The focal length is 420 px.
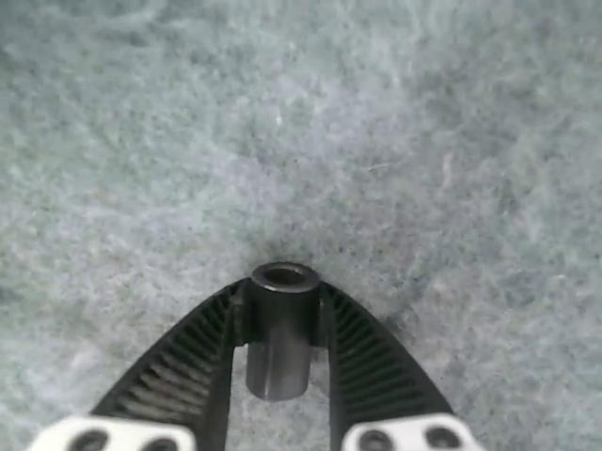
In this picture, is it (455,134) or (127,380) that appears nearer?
(127,380)

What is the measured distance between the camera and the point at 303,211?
4.62 inches

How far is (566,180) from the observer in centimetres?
11.7

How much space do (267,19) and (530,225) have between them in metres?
0.090

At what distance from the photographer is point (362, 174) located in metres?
0.115

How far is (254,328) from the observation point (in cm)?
11.4

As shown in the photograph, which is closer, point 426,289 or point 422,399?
point 422,399

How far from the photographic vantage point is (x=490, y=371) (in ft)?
0.437

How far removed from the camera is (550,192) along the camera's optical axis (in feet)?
0.387

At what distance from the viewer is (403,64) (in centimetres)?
10.7

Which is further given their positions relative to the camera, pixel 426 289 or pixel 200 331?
pixel 426 289

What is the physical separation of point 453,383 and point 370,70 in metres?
0.097

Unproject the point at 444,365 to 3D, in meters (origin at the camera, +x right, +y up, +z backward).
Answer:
(0.041, -0.043, -0.132)

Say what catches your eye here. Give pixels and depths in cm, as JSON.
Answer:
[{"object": "upright black sleeve", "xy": [279, 337], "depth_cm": 11.1}]

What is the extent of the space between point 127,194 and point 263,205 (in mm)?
36

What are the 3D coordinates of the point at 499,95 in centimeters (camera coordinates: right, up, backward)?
(4.9, 3.4, -11.0)

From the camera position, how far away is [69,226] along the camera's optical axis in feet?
0.375
